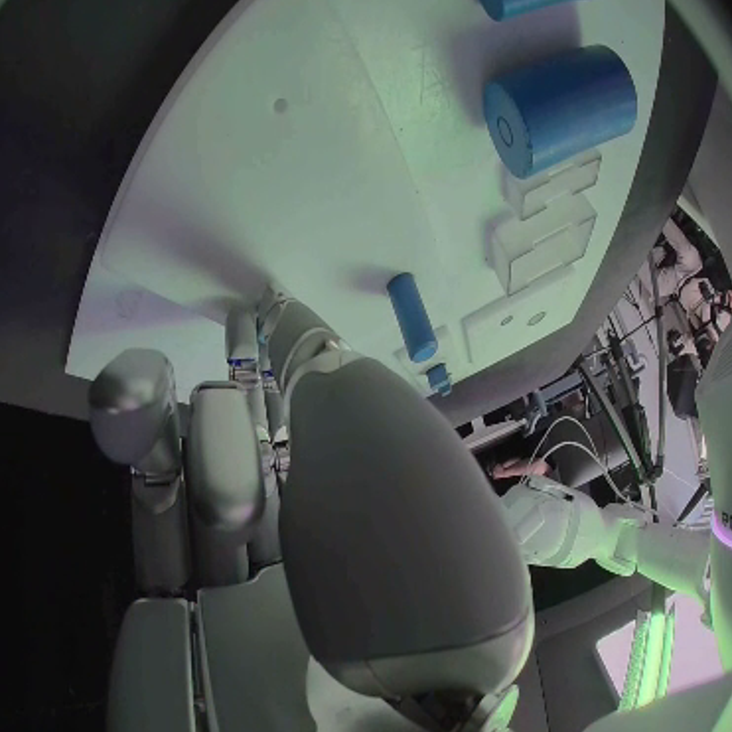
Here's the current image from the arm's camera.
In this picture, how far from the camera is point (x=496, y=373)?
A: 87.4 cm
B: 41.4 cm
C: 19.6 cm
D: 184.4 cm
B
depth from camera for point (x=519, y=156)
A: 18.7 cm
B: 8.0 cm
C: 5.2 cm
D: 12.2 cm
B
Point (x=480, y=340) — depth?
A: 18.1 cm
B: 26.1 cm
B
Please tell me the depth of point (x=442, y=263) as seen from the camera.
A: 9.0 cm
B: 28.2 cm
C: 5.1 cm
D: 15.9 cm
D
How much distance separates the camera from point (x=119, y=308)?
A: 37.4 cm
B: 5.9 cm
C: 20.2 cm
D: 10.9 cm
D
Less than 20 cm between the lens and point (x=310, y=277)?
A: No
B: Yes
B
